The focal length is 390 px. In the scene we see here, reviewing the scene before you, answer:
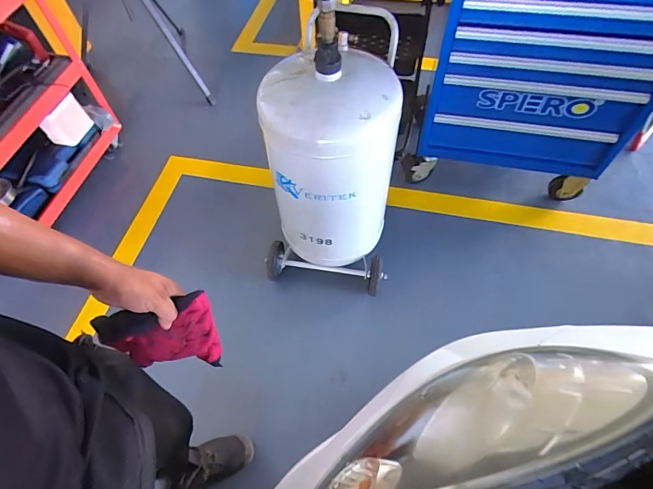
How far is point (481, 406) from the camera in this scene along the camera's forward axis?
59.4 cm

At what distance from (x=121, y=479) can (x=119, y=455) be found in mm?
28

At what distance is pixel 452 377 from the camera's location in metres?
0.60

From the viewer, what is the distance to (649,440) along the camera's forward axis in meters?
0.43

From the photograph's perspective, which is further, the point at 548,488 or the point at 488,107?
the point at 488,107

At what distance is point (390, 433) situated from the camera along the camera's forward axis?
62.2 cm

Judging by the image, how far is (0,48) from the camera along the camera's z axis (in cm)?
141.4

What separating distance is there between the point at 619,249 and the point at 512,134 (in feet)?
1.87

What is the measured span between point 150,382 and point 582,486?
667 mm

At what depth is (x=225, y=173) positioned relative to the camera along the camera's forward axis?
1.77 metres

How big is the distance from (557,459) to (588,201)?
53.86 inches

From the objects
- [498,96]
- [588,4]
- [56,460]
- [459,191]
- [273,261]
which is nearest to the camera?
[56,460]

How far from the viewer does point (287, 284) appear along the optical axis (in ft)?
4.86

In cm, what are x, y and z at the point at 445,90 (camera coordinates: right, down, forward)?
(37.8, -48.8, 129.6)

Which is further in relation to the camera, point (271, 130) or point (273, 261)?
point (273, 261)

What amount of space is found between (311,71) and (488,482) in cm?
88.6

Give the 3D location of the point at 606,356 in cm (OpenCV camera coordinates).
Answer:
(36.8, 14.9, 52.2)

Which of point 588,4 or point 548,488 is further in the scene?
point 588,4

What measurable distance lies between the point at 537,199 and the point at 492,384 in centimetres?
121.9

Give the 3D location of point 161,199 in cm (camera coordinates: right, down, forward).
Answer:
(-76.3, -20.4, 180.1)

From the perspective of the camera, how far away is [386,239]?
1610mm

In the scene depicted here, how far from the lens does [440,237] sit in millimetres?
1595

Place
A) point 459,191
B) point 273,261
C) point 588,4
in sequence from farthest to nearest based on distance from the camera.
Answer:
point 459,191 → point 273,261 → point 588,4
